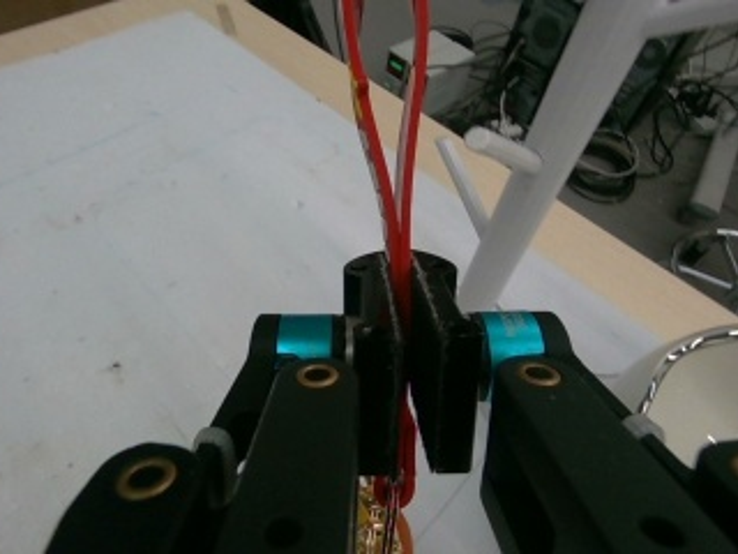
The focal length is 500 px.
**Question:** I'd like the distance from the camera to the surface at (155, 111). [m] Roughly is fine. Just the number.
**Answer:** 0.38

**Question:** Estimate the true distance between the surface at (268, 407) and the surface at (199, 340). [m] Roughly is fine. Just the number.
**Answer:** 0.22

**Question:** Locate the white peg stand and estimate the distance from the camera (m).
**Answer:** (570, 151), 0.18 m

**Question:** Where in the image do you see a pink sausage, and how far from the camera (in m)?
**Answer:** not in view

